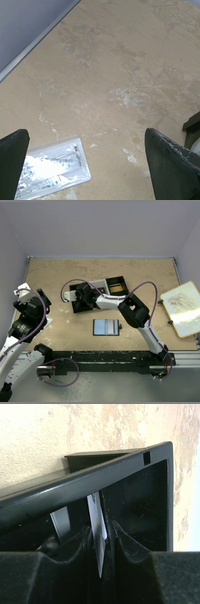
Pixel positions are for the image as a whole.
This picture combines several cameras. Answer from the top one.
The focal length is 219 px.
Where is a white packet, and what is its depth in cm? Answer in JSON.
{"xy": [50, 169], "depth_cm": 36.5}
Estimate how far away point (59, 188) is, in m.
0.357
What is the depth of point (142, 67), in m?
0.475
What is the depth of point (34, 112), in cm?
40.7
